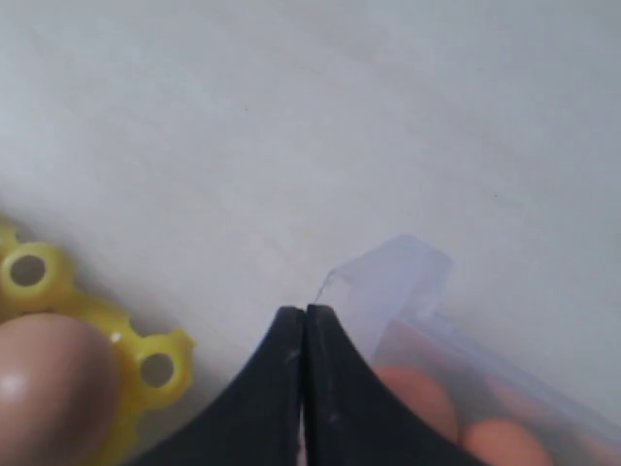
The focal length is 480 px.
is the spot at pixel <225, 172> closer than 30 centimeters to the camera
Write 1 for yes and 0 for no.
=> 1
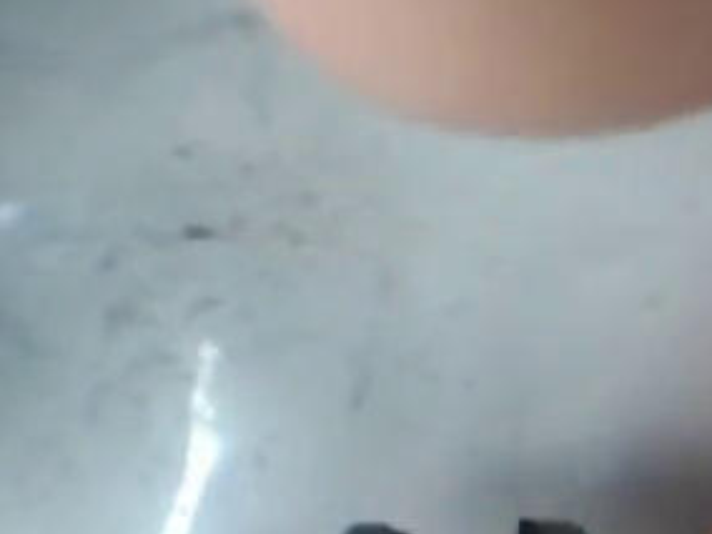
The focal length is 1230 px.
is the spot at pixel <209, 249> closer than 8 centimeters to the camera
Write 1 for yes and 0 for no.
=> 0
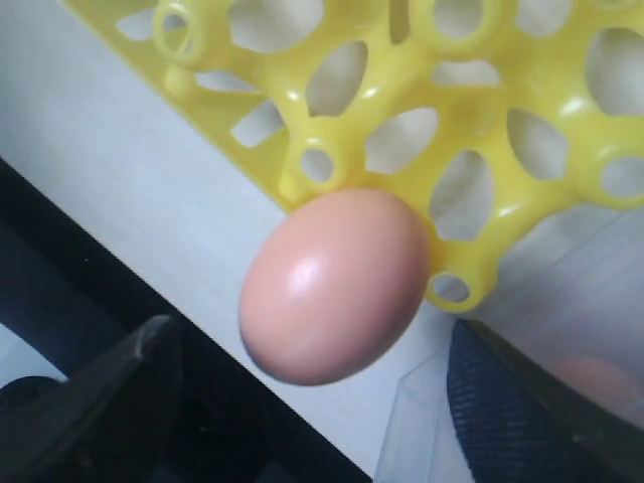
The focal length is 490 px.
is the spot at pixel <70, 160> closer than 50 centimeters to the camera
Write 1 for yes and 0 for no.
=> 1
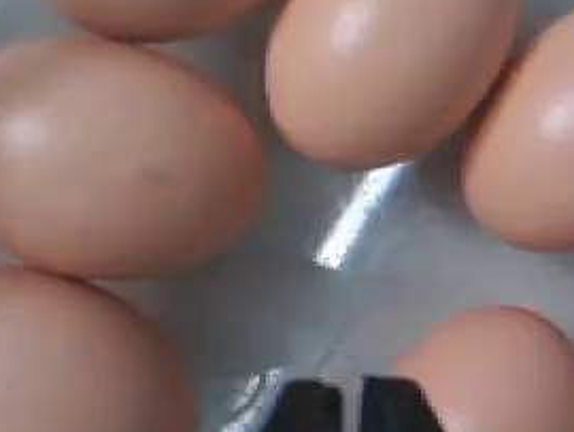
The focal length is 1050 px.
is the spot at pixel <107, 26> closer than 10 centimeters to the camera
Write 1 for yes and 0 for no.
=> 0
